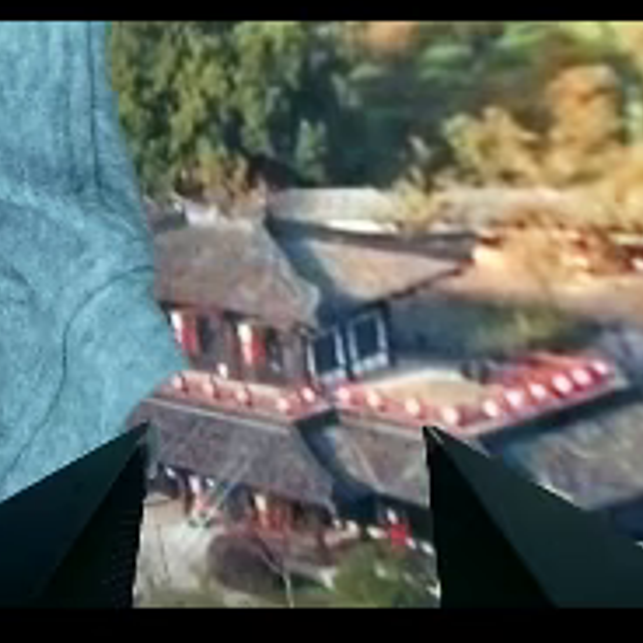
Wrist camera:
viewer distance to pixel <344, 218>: 215 millimeters
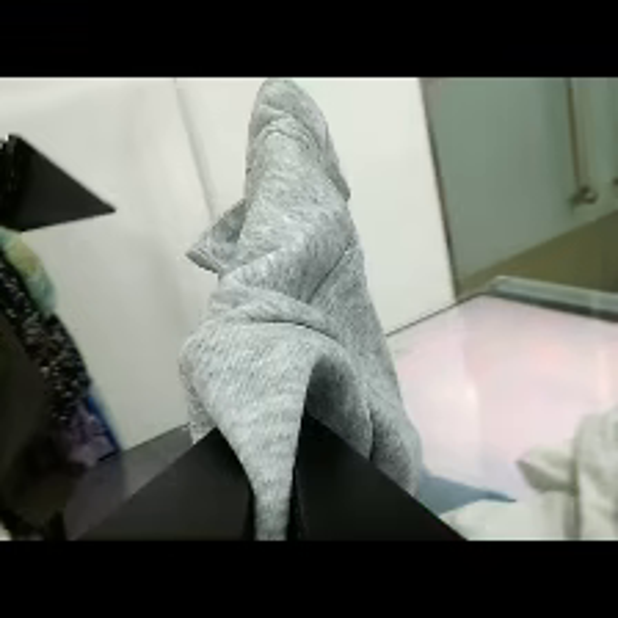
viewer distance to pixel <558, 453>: 759 millimeters
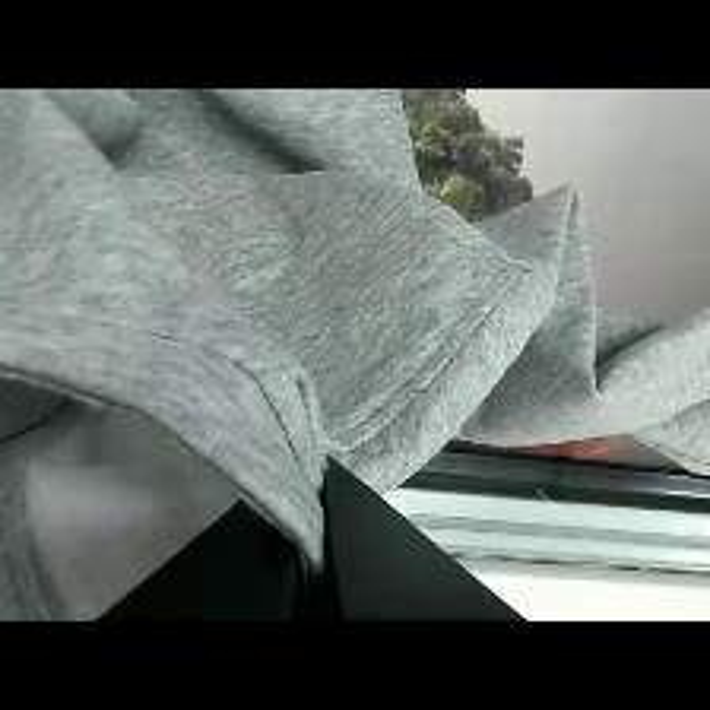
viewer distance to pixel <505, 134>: 339 millimeters
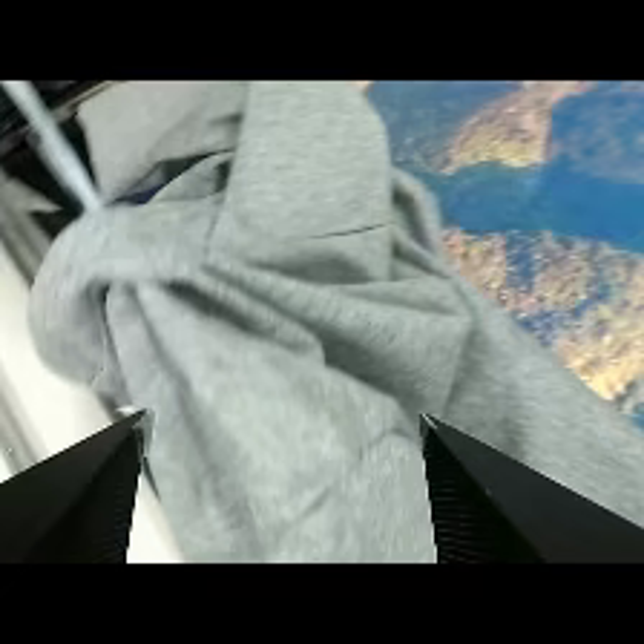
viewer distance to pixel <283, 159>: 510 millimeters
